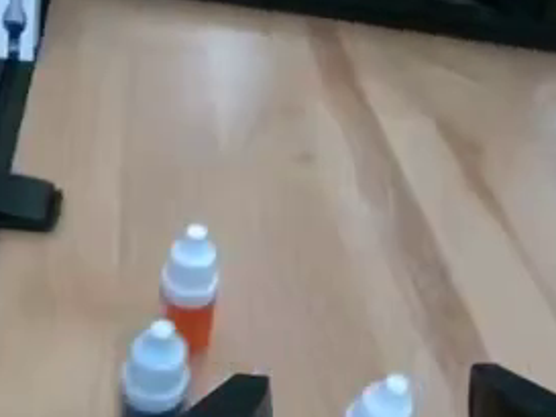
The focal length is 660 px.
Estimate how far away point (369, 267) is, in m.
0.282
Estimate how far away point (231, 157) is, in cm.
31.8
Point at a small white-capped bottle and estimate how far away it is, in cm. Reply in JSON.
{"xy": [379, 413], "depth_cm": 17.4}
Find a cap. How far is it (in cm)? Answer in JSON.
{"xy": [153, 375], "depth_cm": 17.1}
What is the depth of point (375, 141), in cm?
35.8
